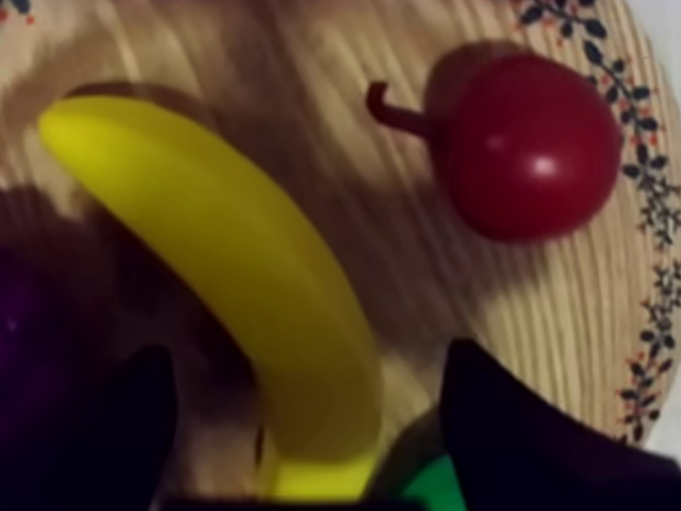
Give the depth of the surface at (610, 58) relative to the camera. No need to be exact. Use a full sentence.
Measured from the camera, the surface at (610, 58) is 6 inches away.

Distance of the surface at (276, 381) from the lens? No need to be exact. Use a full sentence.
The camera sees the surface at (276, 381) at a depth of 5 inches.

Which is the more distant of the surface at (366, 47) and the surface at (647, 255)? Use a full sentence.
Between the surface at (366, 47) and the surface at (647, 255), the more distant from the lens is the surface at (647, 255).

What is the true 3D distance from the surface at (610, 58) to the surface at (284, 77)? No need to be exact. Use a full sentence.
distance from the surface at (610, 58) to the surface at (284, 77) is roughly 4 inches

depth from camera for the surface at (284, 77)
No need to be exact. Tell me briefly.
The camera depth at the surface at (284, 77) is 5 inches.

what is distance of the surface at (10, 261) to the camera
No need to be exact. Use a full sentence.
The distance between the lens and the surface at (10, 261) is 4 inches.

